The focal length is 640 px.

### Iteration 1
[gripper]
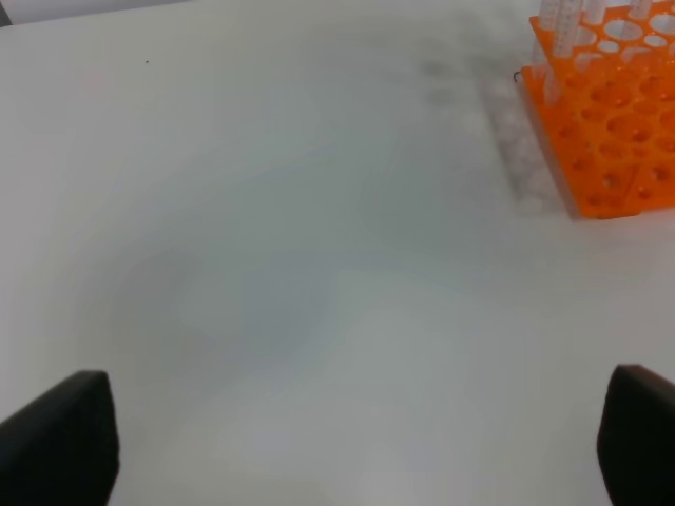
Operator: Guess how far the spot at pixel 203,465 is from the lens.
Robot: 32.5 centimeters
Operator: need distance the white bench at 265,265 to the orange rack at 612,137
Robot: 23.6 centimeters

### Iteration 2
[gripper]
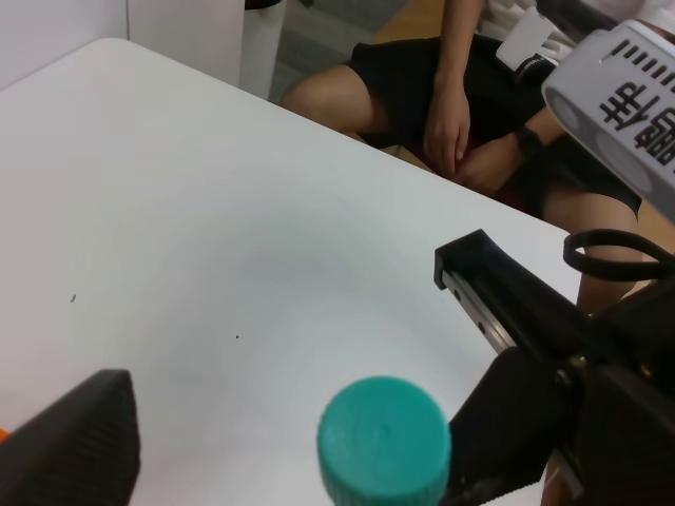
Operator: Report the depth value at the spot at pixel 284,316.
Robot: 48.3 centimeters

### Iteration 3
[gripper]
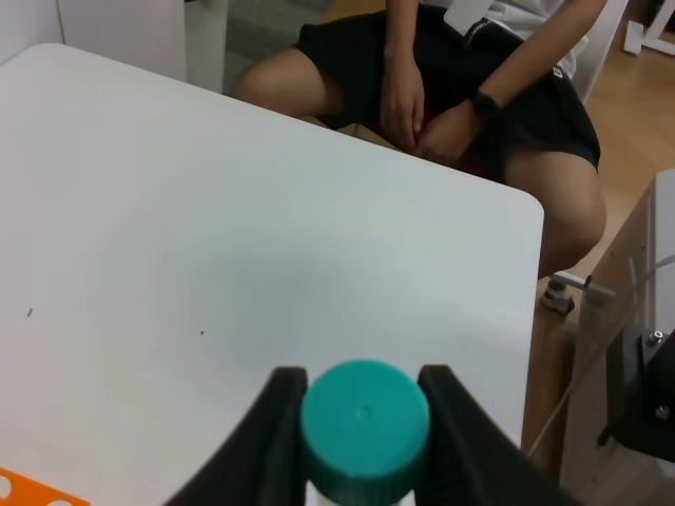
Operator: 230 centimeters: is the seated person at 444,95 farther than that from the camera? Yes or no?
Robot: no
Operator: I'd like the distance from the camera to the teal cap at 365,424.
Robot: 9.7 centimeters
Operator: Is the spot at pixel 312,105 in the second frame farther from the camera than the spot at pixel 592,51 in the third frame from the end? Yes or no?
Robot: yes

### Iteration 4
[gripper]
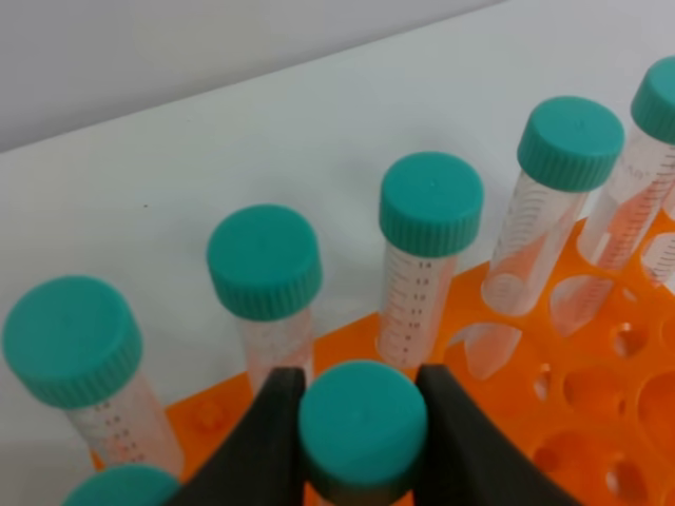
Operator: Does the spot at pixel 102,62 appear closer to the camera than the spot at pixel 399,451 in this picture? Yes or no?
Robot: no
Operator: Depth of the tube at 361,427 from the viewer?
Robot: 9.6 centimeters
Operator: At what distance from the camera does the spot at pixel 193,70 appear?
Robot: 39.1 centimeters

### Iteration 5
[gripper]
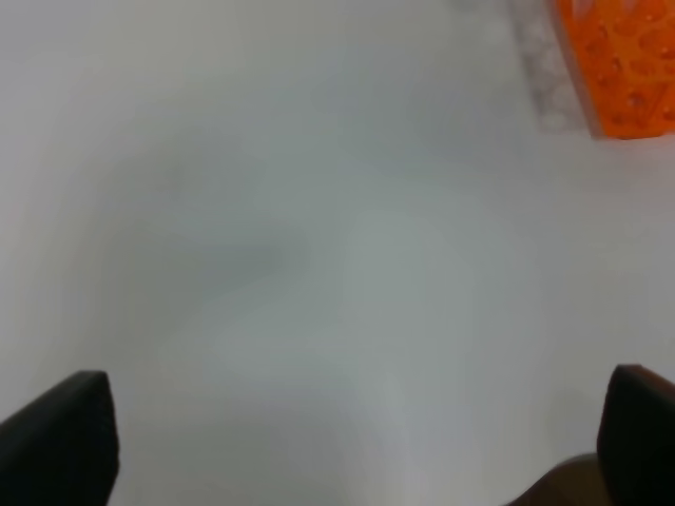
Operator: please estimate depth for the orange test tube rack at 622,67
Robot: 40.4 centimeters
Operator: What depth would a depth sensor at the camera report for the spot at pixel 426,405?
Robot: 32.1 centimeters
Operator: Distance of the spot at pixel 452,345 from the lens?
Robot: 33.8 centimeters
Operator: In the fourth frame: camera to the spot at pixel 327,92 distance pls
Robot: 39.3 centimeters
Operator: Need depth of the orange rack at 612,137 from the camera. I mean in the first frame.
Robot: 41.2 centimeters
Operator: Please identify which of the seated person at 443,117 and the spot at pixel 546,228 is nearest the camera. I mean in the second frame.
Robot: the spot at pixel 546,228
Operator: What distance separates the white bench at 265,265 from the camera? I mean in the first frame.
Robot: 40.6 centimeters
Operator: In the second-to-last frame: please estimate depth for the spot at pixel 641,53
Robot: 42.7 centimeters
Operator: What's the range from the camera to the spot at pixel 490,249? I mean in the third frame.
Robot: 58.1 centimeters
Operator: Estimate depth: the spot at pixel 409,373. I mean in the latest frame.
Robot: 33.0 centimeters
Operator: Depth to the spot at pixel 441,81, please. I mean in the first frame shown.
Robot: 52.4 centimeters
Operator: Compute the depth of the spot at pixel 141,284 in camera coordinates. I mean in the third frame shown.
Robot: 47.9 centimeters
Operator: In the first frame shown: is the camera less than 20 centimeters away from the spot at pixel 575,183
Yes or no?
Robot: no
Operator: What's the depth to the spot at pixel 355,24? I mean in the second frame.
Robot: 239.4 centimeters
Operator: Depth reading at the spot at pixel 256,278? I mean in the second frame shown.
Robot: 50.5 centimeters
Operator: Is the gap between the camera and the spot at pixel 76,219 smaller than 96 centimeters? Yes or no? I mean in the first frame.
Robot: yes
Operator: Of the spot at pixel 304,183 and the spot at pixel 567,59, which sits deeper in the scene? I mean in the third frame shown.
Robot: the spot at pixel 567,59
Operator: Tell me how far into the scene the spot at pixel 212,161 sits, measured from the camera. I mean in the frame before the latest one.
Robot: 35.1 centimeters
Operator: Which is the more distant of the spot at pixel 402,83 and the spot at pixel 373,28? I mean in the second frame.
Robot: the spot at pixel 373,28
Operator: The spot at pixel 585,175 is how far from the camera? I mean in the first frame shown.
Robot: 42.8 centimeters
